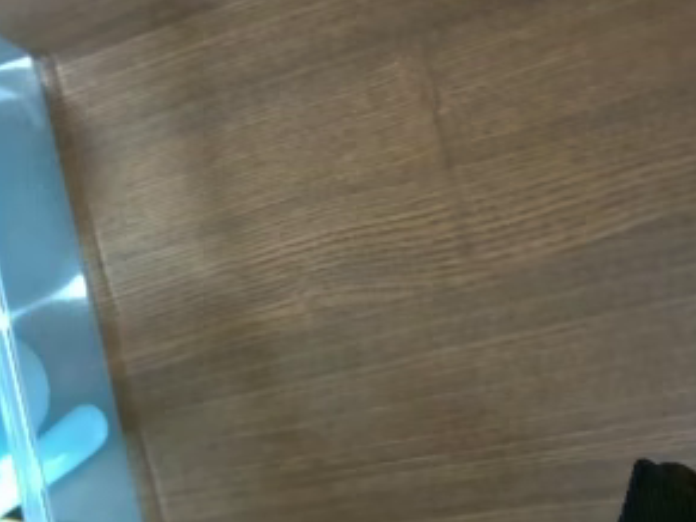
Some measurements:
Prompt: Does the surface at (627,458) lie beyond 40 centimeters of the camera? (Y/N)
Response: N.

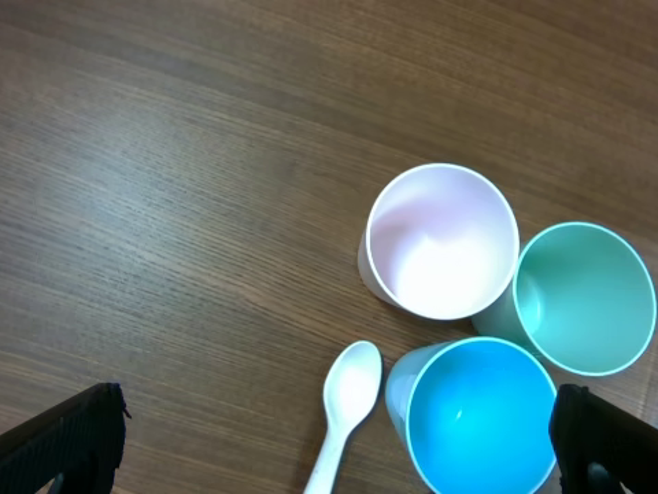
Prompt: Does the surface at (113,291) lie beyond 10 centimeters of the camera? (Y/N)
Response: Y.

